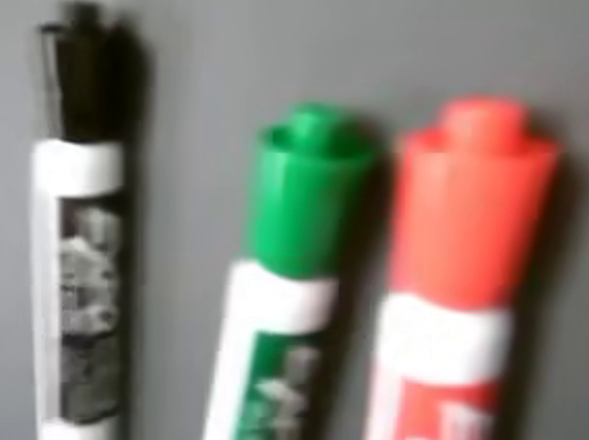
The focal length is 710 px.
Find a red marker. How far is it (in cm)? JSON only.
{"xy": [470, 184], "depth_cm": 8.6}
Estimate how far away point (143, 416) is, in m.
0.182
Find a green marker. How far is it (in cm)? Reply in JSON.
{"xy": [315, 158], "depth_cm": 10.4}
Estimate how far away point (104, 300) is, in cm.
16.7
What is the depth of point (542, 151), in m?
0.087
